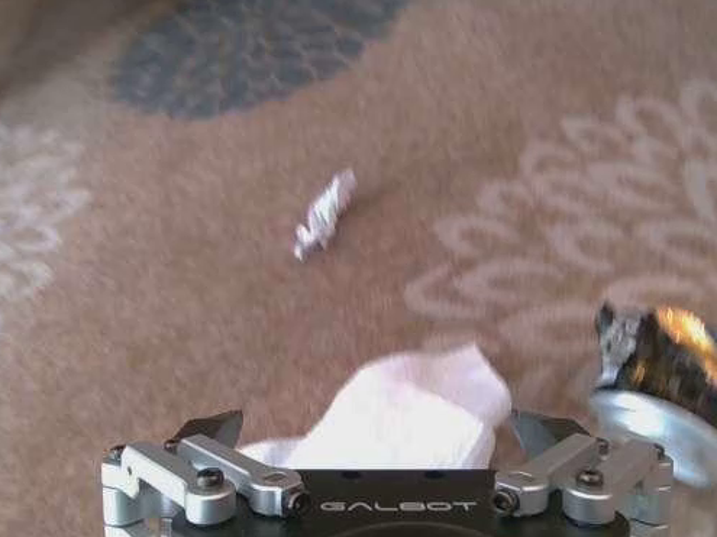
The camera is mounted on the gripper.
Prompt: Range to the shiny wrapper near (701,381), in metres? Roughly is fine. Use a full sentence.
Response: The shiny wrapper near (701,381) sits 0.26 metres from the camera.

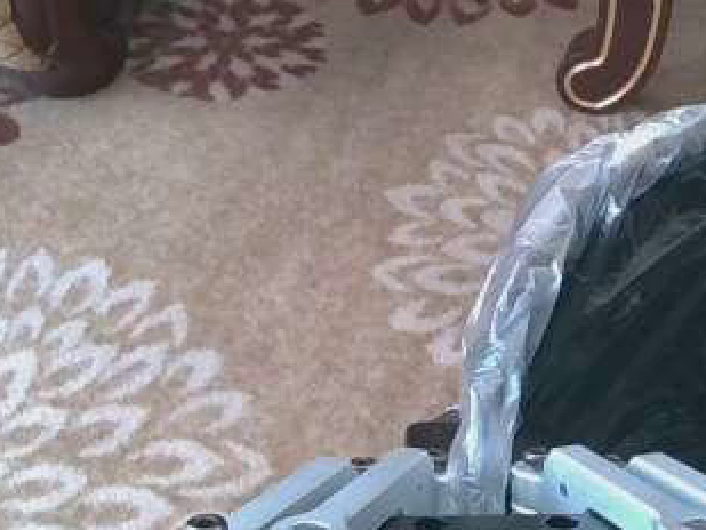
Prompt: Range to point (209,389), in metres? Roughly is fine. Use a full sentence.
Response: Point (209,389) sits 0.67 metres from the camera.

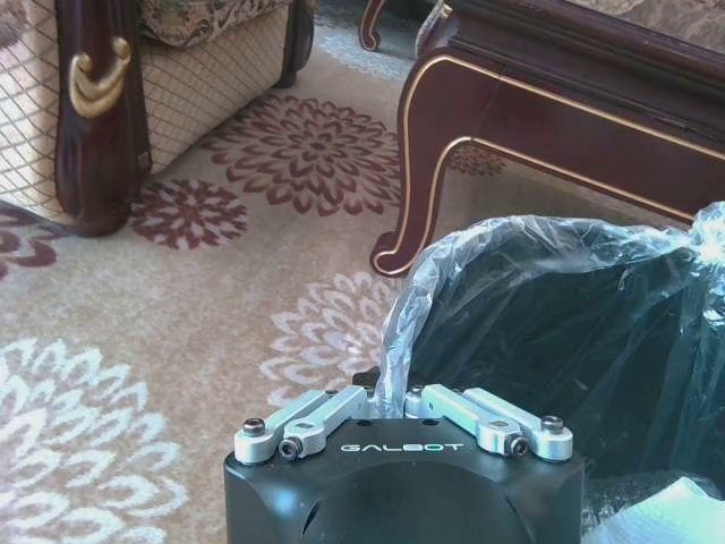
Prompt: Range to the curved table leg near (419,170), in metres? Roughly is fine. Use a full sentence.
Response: The curved table leg near (419,170) sits 0.71 metres from the camera.

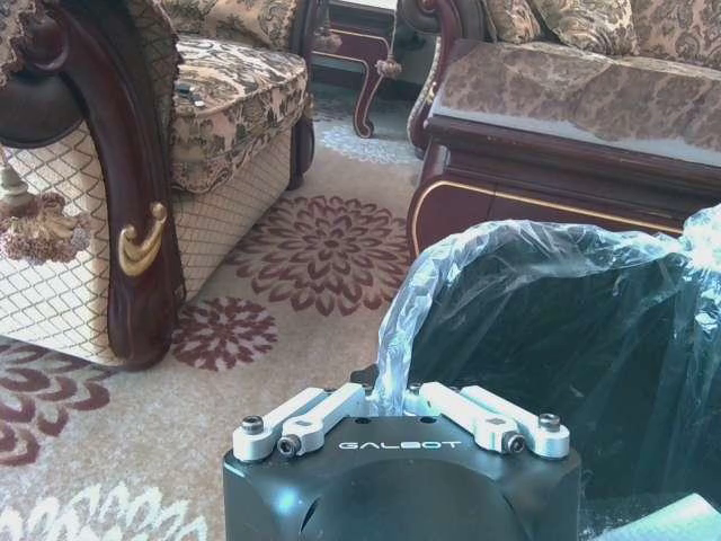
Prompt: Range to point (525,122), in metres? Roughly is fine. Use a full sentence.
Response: Point (525,122) sits 0.61 metres from the camera.

